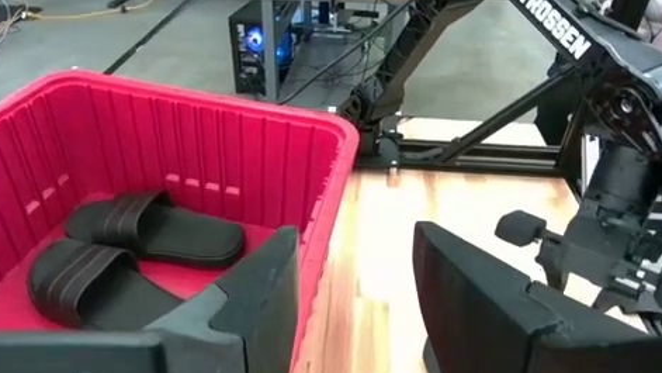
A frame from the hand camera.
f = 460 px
Prompt: How far do you reckon the point at (78, 37) is from the point at (169, 304)? Answer in metres. Leave out the unit.
Response: 3.778

Prompt: Please estimate how far the point at (100, 90) lies from the point at (217, 163). Answer in metres. Leave out the unit.
Response: 0.191

Prompt: What distance is the point at (78, 37) from the camera at? Answer in metres. Leave out the unit.
Response: 3.554

